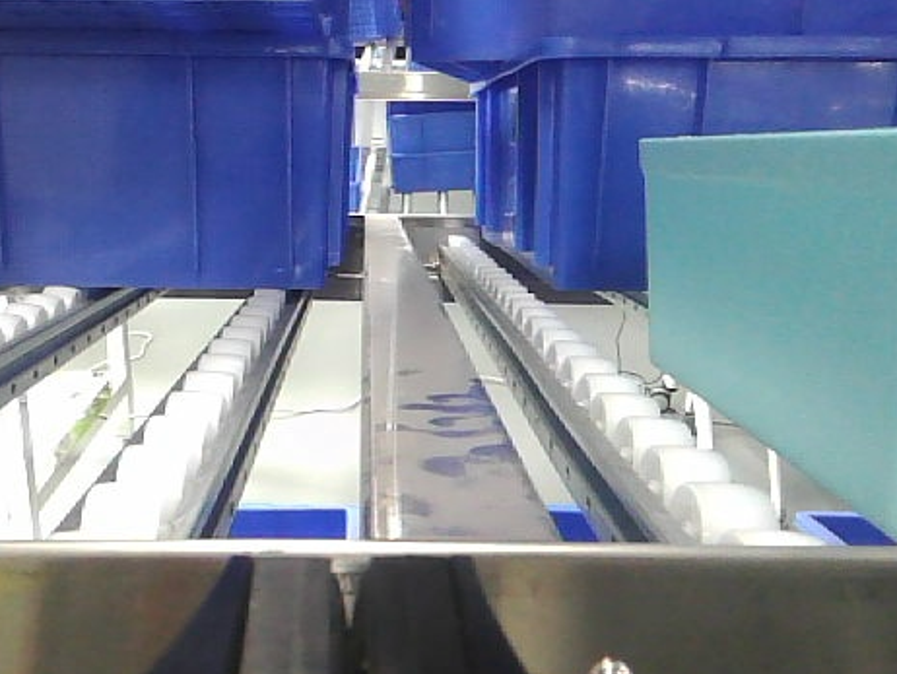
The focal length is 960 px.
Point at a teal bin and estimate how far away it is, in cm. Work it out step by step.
Location: (814, 255)
Edge pixels: (808, 134), (808, 472)
Size in the image = 472 − 134 = 338 px
Real size ≈ 10.5 cm
Depth = focal length × real size / size in the image = 960 × 10.5 / 338 = 29.8 cm
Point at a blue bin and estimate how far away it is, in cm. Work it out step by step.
Location: (103, 158)
Edge pixels: (89, 284), (92, 33)
Size in the image = √((92 − 89)² + (284 − 33)²) = 251 px
Real size ≈ 17.1 cm
Depth = focal length × real size / size in the image = 960 × 17.1 / 251 = 65.4 cm
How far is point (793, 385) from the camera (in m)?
0.316
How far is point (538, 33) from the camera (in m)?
0.745
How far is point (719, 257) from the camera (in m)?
0.380
